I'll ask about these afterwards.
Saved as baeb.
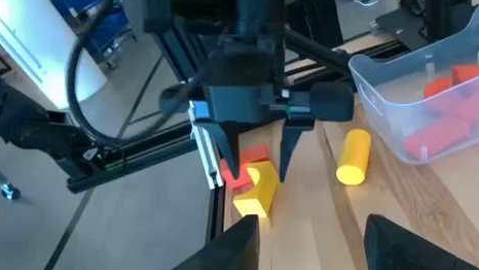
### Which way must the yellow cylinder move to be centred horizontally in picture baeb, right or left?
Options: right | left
left

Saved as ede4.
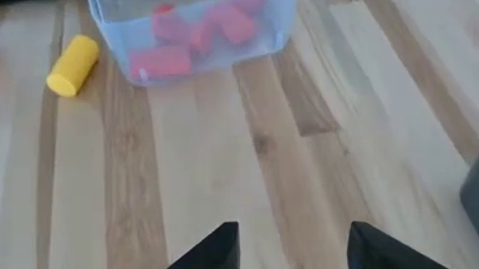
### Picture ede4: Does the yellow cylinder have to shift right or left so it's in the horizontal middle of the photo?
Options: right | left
right

